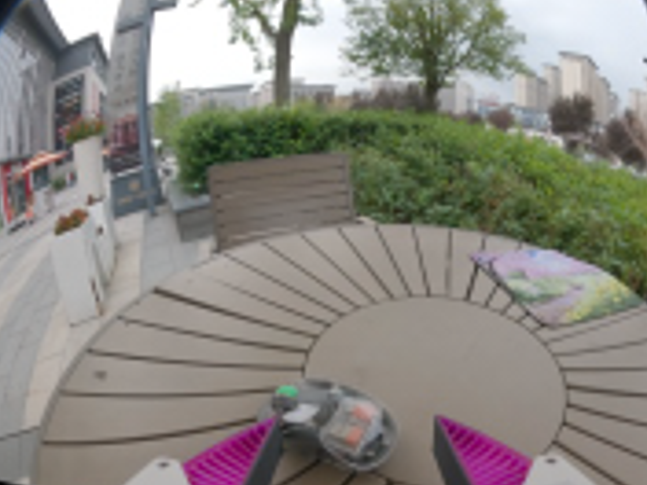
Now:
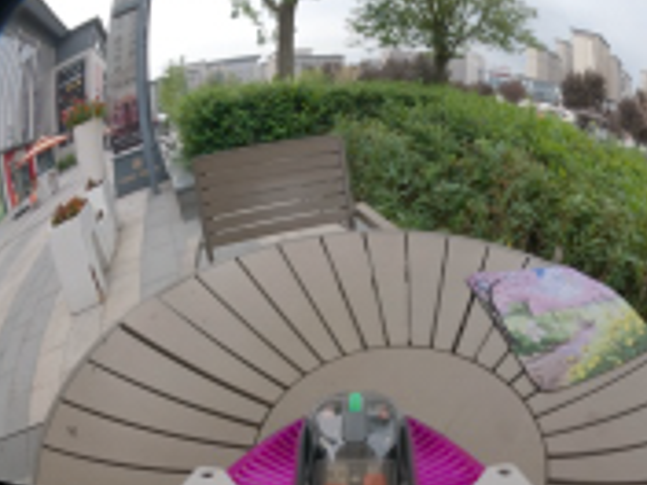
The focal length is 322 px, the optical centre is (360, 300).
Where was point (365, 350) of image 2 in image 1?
[391, 299]
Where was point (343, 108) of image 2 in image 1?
[338, 136]
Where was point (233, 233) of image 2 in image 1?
[243, 239]
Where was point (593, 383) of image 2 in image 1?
[590, 324]
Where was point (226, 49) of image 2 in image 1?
[224, 75]
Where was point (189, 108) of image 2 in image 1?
[189, 130]
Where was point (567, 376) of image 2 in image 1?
[566, 318]
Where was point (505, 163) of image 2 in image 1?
[494, 184]
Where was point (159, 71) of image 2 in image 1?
[155, 96]
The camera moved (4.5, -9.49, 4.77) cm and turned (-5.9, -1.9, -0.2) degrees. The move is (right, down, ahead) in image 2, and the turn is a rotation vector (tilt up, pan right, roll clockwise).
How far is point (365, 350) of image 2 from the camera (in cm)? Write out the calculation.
Same point in image 1: (391, 299)
Lens distortion: small
Corrected for the turn = (391, 299) rotated by (5.9, 1.9, 0.2) degrees = (402, 266)
Disparity in y = 266 − 350 = -84 px
Pixels from centre = 266 − 300 = -34 px
Depth = (focal length × move down − pixels from centre × move ahead) / disparity = (322 × (-9.49) − (-34) × 4.77) / (-84) = (-3055.78 − (-162.18)) / (-84) = -2893.6 / (-84) = 34.4 cm
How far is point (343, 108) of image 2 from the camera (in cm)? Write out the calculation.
Same point in image 1: (338, 136)
Lens distortion: too large to triangulate
Estimated depth ≈ 315.5 cm
